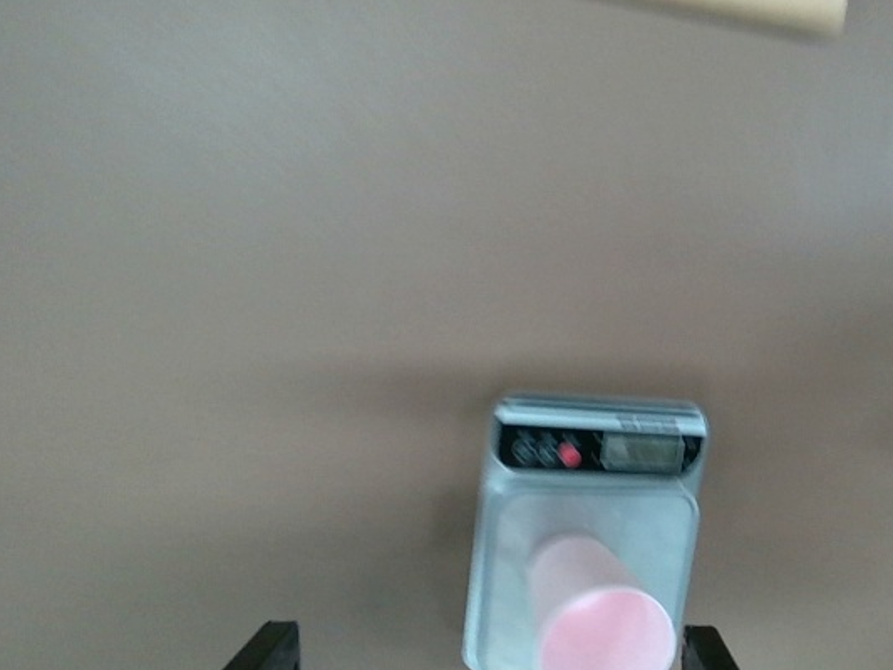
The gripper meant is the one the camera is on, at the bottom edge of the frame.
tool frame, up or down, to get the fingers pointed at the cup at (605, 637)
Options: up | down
down
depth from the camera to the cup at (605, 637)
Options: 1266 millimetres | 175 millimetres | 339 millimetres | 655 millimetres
339 millimetres
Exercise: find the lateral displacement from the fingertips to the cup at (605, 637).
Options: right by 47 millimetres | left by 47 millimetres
right by 47 millimetres
